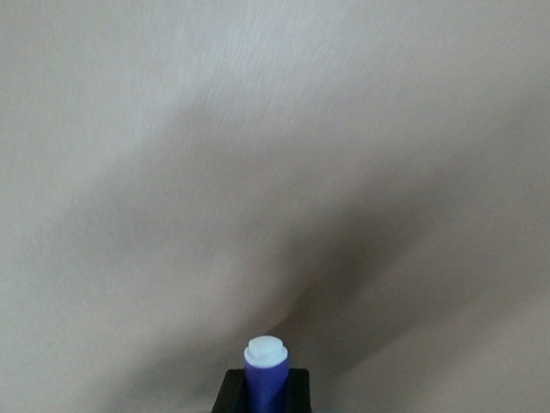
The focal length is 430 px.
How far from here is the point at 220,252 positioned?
155mm

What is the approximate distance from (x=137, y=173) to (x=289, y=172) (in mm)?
52

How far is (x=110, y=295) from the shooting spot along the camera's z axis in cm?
15.7

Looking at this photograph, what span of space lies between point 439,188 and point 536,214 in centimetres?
3.9

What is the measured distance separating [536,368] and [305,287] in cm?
10.1

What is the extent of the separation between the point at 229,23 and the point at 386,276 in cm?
10.3

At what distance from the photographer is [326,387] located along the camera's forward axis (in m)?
0.164

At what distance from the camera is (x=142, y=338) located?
0.160m

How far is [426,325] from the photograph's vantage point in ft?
0.525

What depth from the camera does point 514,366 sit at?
163mm

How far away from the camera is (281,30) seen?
14.3 centimetres

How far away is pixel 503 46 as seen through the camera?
0.144 metres

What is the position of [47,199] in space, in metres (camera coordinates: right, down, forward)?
(-0.079, -0.002, 0.151)

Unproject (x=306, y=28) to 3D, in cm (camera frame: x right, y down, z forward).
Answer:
(1.1, -5.8, 14.3)

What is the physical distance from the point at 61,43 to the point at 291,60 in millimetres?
75

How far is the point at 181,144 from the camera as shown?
149mm

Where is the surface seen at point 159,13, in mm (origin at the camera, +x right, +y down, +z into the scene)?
(-37, -61, 142)

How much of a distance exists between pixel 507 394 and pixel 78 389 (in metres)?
0.171
